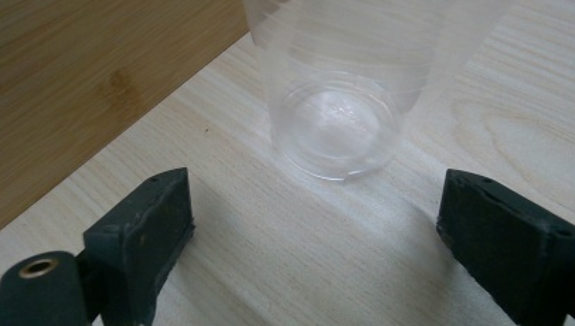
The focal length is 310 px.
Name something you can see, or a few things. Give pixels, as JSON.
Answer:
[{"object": "clear plastic cup", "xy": [334, 87]}]

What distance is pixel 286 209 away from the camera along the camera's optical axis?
105 millimetres

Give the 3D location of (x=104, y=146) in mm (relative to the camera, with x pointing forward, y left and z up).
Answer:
(116, 70, 6)

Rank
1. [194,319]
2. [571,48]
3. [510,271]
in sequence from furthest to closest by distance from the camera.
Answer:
[571,48] → [194,319] → [510,271]

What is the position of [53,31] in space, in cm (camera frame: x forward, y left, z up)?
(8.3, 6.3, 3.6)

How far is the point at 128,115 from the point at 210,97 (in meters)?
0.03

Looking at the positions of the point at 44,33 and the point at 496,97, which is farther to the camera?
the point at 496,97

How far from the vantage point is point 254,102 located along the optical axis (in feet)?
0.42

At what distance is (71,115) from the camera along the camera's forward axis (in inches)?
3.92

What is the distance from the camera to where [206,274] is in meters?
0.10

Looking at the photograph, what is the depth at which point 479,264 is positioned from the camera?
73mm

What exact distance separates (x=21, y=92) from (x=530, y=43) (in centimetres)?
20.1

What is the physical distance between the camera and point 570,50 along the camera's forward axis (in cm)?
14.2

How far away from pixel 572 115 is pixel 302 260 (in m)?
0.12

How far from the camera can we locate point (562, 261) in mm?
55

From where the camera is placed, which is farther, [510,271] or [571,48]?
[571,48]

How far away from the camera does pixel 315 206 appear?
10.6cm
